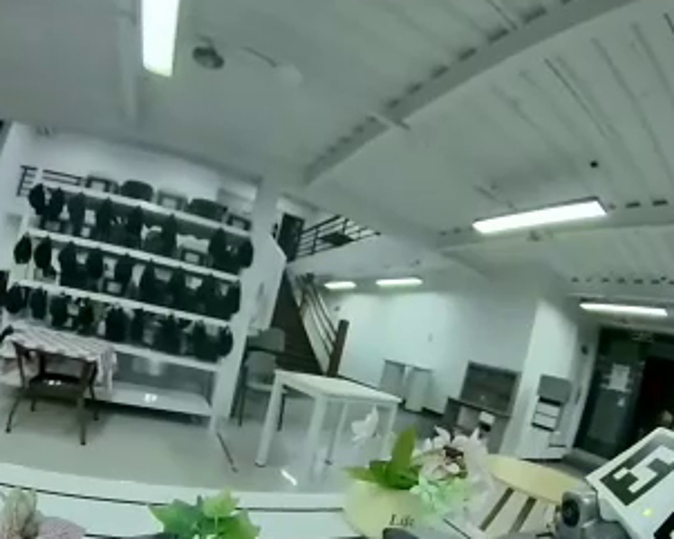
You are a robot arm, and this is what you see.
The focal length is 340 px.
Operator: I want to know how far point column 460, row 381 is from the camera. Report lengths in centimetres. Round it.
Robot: about 493 centimetres
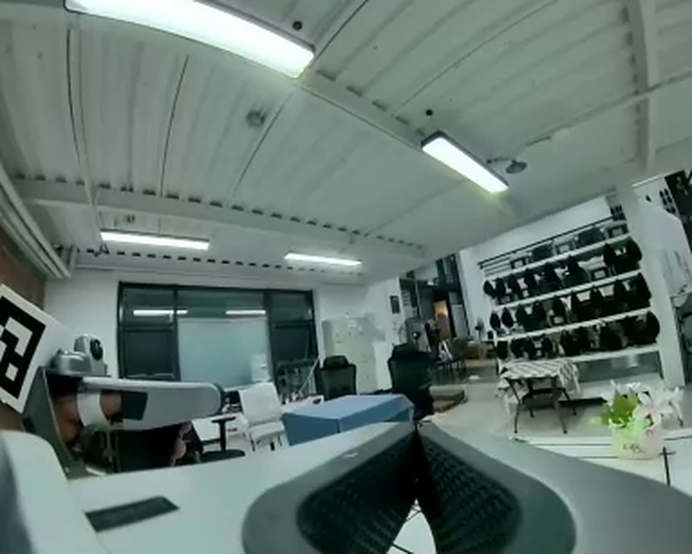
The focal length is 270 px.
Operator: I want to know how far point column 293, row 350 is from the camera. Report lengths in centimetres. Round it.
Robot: about 536 centimetres
